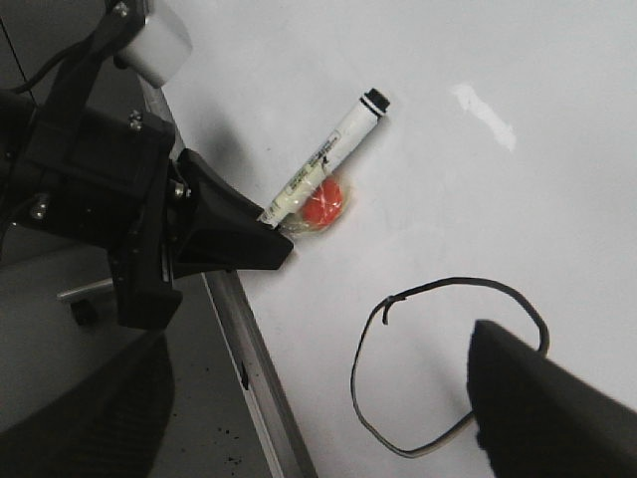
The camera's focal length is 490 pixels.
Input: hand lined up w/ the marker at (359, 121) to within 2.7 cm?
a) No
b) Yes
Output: a
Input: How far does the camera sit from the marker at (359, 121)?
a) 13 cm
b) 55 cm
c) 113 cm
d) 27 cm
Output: d
